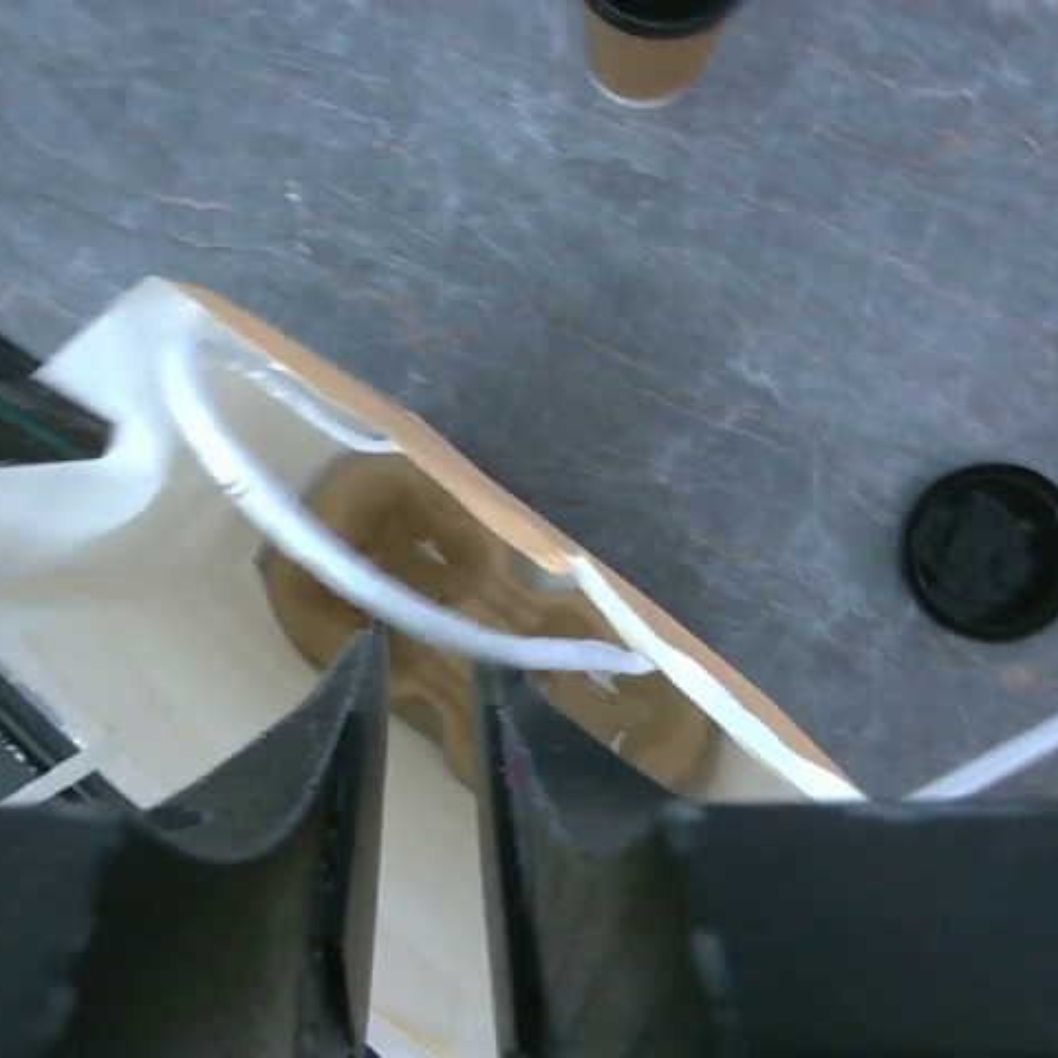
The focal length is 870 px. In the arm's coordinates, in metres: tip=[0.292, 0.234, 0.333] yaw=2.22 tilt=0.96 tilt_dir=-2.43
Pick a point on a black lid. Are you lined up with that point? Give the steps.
Black lid: at (995, 538)
Spot straight below the gripper: (485, 622)
Gap right in the picture ≈ 0.263 m
Gap up in the picture ≈ 0.041 m
Picture right, in the arm's axes = (cos(yaw), sin(yaw)) = (cos(2.22), sin(2.22)) = (-0.605, 0.797)
Picture up, in the arm's axes = (-sin(yaw), cos(yaw)) = (-0.797, -0.605)
Move = gap right * picture right + gap up * picture up = 0.263 * (-0.605, 0.797) + 0.041 * (-0.797, -0.605) = (-0.192, 0.185) m
Target = tip + move = (0.292, 0.234) + (-0.192, 0.185) = (0.100, 0.419) m
Distance to move = sqrt((-0.192)^2 + 0.185^2) = 0.267 m
Lined up (within 0.02 m)? 0.267 >= 0.02, so no
